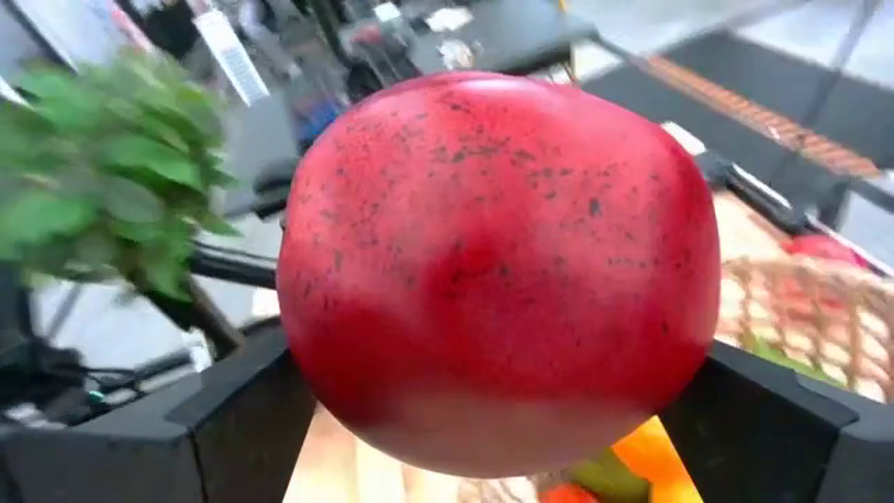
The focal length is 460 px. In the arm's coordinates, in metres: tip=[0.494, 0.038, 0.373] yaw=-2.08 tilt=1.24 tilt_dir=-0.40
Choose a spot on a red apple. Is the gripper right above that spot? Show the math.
Red apple: at (504, 266)
Going straight down, the gripper lands at: (487, 330)
Error right in the image: about 0.010 m
Error up in the image: about -0.024 m (measured in the arm's xy plane; from this camera angle, the point appears above the landing spot)
Image right, in the arm's axes = (cos(yaw), sin(yaw)) = (cos(-2.08), sin(-2.08)) = (-0.487, -0.873)
Image up, in the arm's axes = (-sin(yaw), cos(yaw)) = (0.873, -0.487)
Move = error right * image right + error up * image up = 0.010 * (-0.487, -0.873) + (-0.024) * (0.873, -0.487) = (-0.026, 0.003) m
Goal = tip + move = (0.494, 0.038) + (-0.026, 0.003) = (0.468, 0.041) m
Length of the move = sqrt((-0.026)^2 + 0.003^2) = 0.026 m
Lined up (within 0.02 m)? 0.026 >= 0.02, so no
